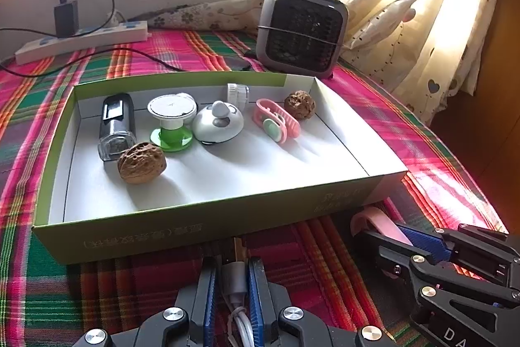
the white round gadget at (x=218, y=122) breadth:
3.9 cm
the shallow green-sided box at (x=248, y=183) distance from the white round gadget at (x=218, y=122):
5.2 cm
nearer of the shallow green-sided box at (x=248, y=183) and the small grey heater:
the shallow green-sided box
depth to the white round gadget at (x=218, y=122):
18.2 cm
